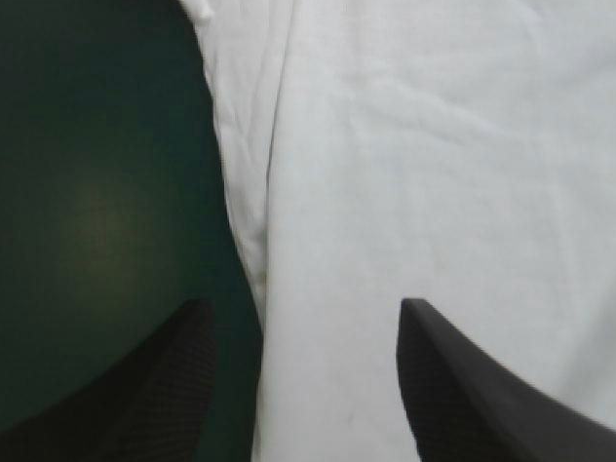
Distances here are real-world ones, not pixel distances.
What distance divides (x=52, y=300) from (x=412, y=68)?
181mm

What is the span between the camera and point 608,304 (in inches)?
8.35

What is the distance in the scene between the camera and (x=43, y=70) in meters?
0.194

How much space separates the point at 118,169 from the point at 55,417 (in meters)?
0.147

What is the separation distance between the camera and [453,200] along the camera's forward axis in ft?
0.664

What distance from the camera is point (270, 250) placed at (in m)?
0.202

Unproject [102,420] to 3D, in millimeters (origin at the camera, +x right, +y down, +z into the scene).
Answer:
(-29, 26, 69)

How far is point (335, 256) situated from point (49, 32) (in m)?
0.148

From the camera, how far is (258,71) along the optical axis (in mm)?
193

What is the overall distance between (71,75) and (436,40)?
5.82 inches

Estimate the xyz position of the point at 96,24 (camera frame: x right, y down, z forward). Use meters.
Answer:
(-0.085, -0.083, 0.191)

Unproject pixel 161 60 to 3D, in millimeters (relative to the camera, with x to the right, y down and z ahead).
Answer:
(-59, -69, 193)

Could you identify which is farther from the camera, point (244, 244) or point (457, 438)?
point (244, 244)

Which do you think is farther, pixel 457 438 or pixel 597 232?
pixel 597 232

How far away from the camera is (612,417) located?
0.222m

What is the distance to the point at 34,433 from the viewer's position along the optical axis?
66 millimetres

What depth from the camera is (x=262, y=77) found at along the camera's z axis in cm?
19.4

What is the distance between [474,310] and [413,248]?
0.124 ft

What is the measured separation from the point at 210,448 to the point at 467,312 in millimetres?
130

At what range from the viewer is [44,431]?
2.61 inches

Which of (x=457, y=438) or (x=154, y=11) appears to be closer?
(x=457, y=438)
